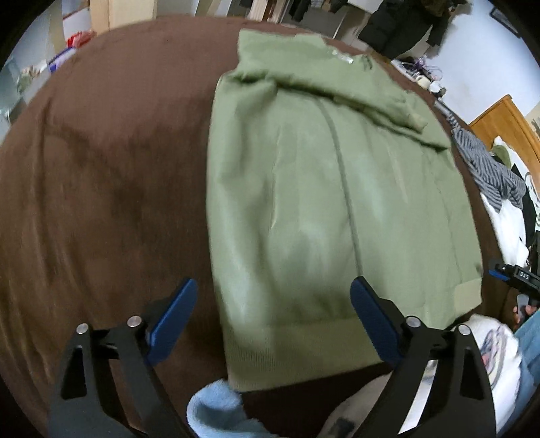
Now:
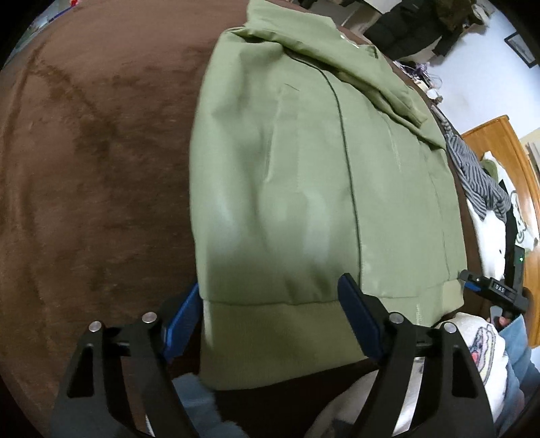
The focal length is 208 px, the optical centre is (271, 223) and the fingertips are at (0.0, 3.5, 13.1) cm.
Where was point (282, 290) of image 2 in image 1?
[289, 314]
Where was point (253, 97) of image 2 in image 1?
[254, 147]
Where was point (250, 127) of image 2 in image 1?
[254, 179]
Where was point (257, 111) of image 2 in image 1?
[259, 161]
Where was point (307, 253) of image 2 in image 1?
[310, 282]
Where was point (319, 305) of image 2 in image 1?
[324, 323]
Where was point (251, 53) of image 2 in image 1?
[246, 103]
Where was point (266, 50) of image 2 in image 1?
[260, 94]
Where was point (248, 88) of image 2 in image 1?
[248, 140]
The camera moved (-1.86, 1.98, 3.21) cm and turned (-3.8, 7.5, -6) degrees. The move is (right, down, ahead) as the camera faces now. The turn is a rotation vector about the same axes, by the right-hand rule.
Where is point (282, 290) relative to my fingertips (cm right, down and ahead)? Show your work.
Match in image 1: (289, 314)
Lens distortion: small
Corrected for the turn = (289, 314) rotated by (3.8, -7.5, 6) degrees = (253, 298)
Parallax in x = 253 - 282 = -29 px
Pixels from centre = 253 - 271 = -18 px
Depth = (focal length × move right - pixels from centre × move ahead) / parallax = (208 × (-1.86) - (-18) × 3.21) / (-29) = (-386.88 - (-57.78)) / (-29) = -329.1 / (-29) = 11.3 cm
Right of the camera ≈ 0.6 cm
Down from the camera ≈ 3.8 cm
From the fingertips = (right, down, depth) - fingertips = (0.6, 3.8, 11.3) - (0.0, 3.5, 13.1) = (0.6, 0.3, -1.8) cm
Would the fingertips close on that exact spot? yes
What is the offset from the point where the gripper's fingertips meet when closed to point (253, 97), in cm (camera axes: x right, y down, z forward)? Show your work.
Match in image 1: (254, 147)
Lens distortion: too large to triangulate
Depth by eye ≈ 15.4 cm
Right of the camera ≈ -1.5 cm
Down from the camera ≈ -10.8 cm
From the fingertips = (right, down, depth) - fingertips = (-1.5, -10.8, 15.4) - (0.0, 3.5, 13.1) = (-1.5, -14.3, 2.3) cm
Would the fingertips close on that exact spot? no
